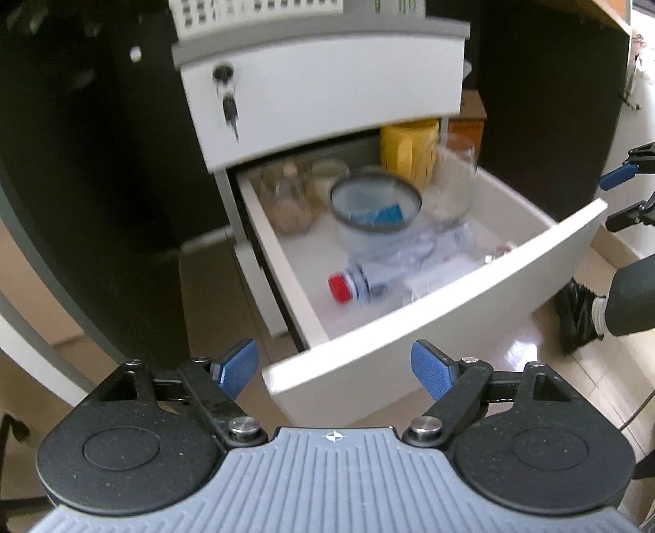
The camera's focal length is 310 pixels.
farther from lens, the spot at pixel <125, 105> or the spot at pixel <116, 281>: The spot at pixel <125, 105>
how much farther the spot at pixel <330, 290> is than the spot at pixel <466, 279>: 15.5 cm
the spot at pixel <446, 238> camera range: 33.5 cm
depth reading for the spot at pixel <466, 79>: 93.5 cm
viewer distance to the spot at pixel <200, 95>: 26.9 cm
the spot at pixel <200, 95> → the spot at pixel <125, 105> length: 52.6 cm
